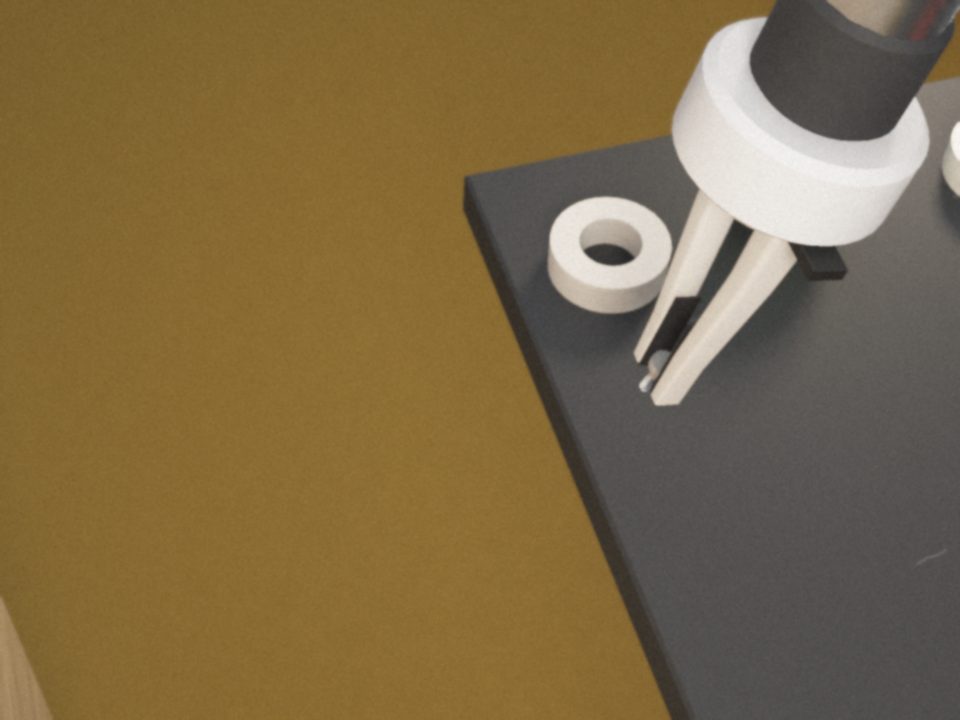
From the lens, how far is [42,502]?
1.670m

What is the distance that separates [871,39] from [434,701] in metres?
1.156

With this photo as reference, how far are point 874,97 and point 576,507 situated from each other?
47.56 inches

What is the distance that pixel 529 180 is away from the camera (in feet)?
2.748

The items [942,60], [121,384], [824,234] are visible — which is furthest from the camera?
[942,60]

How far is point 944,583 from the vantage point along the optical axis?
0.698 m

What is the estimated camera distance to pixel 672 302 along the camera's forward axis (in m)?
0.631

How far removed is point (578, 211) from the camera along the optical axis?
799 mm

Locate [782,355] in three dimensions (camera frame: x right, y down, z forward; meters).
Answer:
(0.148, -0.002, 0.772)

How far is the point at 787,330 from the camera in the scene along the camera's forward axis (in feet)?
2.566

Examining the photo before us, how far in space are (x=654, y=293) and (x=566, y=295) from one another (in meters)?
0.044

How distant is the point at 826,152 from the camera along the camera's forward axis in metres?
0.519

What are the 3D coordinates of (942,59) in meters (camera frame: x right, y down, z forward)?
(0.627, -0.407, 2.143)

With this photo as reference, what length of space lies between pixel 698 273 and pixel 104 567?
3.720 ft

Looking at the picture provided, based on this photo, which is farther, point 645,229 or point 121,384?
point 121,384

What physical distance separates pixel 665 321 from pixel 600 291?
0.136 meters

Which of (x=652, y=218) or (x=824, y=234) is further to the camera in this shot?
(x=652, y=218)

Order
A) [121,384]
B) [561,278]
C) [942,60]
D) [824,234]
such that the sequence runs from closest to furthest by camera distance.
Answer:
1. [824,234]
2. [561,278]
3. [121,384]
4. [942,60]

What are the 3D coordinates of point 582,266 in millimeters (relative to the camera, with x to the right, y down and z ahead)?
(50, -46, 777)

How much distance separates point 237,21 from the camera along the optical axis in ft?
7.014

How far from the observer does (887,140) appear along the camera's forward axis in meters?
0.532

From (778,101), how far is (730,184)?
0.104 ft
